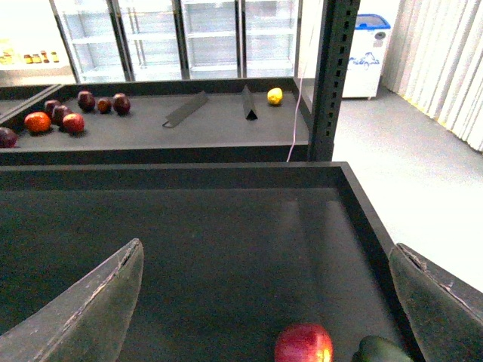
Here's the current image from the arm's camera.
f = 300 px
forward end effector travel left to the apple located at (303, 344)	6.6 inches
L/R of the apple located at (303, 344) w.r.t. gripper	right
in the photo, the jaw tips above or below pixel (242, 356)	above
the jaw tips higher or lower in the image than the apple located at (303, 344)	higher
